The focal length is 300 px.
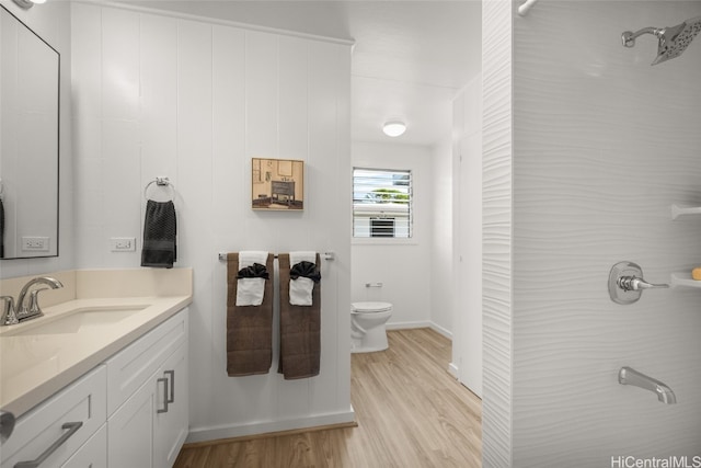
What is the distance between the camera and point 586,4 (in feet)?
2.79

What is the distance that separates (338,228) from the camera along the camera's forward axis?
2.03 m

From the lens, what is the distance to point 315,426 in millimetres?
1945

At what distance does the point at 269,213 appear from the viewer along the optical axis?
1932 mm

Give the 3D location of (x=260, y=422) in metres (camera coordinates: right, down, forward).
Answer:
(-0.56, 1.17, 1.88)

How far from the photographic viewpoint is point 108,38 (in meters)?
1.72

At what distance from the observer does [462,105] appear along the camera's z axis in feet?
8.87

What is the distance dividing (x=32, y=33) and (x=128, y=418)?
1.75 meters

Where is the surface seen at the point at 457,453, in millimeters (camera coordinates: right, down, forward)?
(613, 1258, 1736)

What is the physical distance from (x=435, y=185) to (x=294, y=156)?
2.65 m

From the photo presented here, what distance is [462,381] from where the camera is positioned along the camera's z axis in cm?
260

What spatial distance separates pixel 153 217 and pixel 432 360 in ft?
9.08

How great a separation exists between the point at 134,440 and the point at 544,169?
1.68 meters

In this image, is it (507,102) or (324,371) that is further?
(324,371)

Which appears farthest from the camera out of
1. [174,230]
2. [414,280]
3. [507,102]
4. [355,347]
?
[414,280]

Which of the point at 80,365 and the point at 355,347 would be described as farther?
the point at 355,347

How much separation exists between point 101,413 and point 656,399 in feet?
5.66

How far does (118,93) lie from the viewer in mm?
1726

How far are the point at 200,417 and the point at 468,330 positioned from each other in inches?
80.5

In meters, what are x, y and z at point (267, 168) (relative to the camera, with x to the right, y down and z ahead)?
(-0.51, -0.41, 1.88)

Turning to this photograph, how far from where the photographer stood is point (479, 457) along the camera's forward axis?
170 cm

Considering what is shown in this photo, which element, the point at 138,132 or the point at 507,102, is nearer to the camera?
the point at 507,102

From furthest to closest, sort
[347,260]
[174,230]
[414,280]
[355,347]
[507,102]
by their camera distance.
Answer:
[414,280] > [355,347] > [347,260] > [174,230] > [507,102]
